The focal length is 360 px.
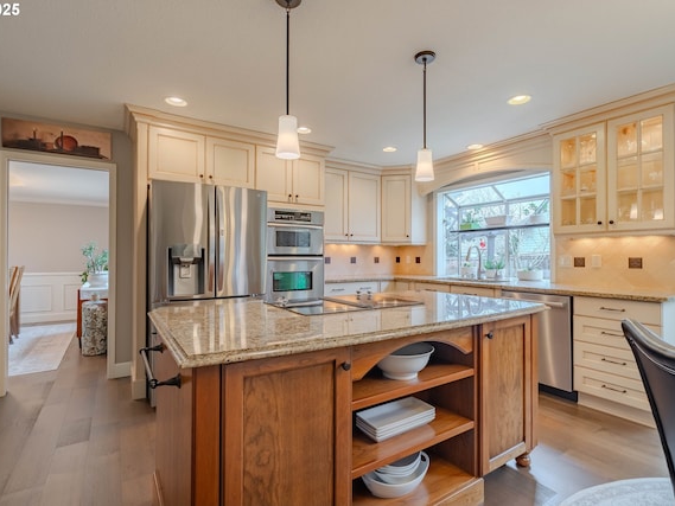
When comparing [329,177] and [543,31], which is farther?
[329,177]

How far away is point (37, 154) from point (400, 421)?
12.2 ft

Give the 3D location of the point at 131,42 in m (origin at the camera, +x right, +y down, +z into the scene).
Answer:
(-1.15, -1.18, 2.03)

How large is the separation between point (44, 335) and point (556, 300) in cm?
659

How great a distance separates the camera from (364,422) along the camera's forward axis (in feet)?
5.10

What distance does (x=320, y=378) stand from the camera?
1218 mm

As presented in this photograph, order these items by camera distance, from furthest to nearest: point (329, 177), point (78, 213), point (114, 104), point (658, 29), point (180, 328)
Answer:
point (78, 213), point (329, 177), point (114, 104), point (658, 29), point (180, 328)

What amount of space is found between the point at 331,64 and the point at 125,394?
10.2 ft

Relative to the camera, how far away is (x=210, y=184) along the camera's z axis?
3.28 meters

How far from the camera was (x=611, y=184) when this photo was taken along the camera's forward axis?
2823 millimetres

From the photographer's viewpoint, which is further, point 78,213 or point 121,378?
point 78,213

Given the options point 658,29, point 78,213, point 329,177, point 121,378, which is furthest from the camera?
point 78,213

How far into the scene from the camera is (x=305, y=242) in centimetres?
368

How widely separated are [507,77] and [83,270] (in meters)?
7.76

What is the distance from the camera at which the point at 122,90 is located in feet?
8.63

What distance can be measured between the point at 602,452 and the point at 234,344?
2331 millimetres

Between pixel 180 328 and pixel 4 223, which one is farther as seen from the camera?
pixel 4 223

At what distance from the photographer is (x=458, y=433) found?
163cm

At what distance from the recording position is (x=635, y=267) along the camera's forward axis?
9.54 feet

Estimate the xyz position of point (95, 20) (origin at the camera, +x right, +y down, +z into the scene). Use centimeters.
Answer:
(-123, -118, 185)

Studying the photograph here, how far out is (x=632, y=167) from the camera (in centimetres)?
275

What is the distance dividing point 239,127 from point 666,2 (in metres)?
2.99

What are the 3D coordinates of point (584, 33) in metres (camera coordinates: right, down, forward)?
(1.33, -1.18, 1.90)
